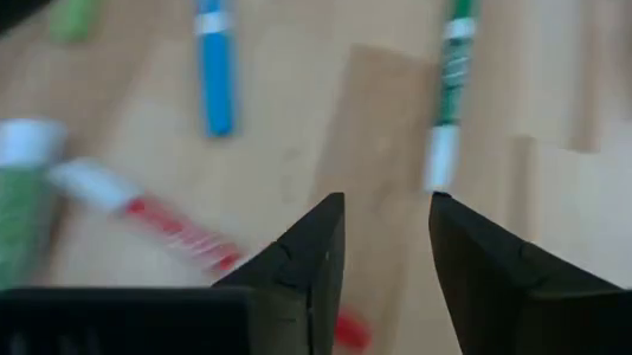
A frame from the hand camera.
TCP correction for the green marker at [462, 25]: right: 0.04 m, up: 0.05 m
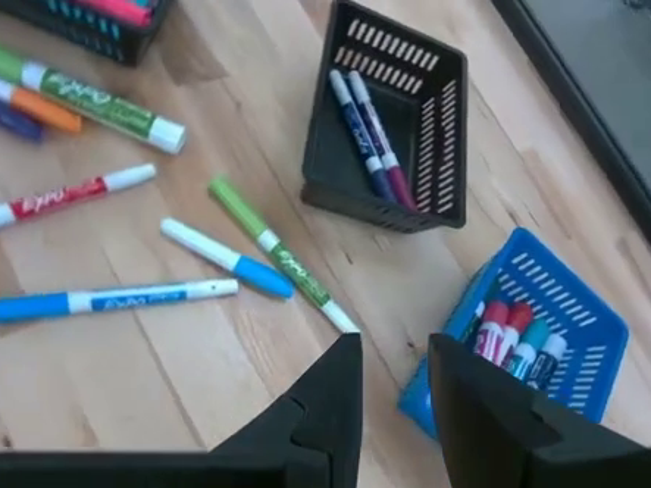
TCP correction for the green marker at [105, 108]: left: 0.16 m, up: 0.05 m
